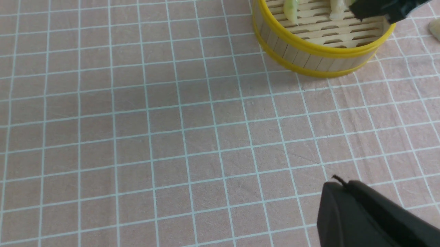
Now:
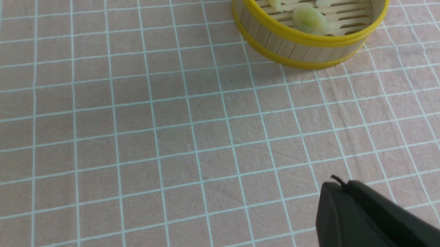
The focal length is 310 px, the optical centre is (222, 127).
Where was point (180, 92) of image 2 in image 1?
[205, 98]
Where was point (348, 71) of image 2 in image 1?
[359, 79]
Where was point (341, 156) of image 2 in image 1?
[352, 158]
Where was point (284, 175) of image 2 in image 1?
[298, 174]
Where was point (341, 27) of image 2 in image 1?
[353, 39]
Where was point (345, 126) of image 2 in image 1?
[355, 131]
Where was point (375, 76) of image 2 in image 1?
[385, 85]
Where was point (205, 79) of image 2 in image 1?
[227, 86]
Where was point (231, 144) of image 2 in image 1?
[250, 145]
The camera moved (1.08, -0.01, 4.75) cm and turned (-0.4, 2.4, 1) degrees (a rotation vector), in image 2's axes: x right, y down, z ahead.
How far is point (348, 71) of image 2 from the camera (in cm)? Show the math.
Same point in image 1: (359, 79)
Lens distortion: small
Without the rotation = (359, 79) rotated by (0.4, -2.4, -1) degrees = (343, 75)
Disparity in x = 343 - 348 = -5 px, too small to triangulate
Depth by eye ≈ 47.8 cm
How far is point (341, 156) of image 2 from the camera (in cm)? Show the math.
Same point in image 1: (352, 158)
Lens distortion: small
Without the rotation = (352, 158) rotated by (0.4, -2.4, -1) degrees = (337, 153)
Disparity in x = 337 - 341 = -4 px, too small to triangulate
Depth by eye ≈ 42.1 cm
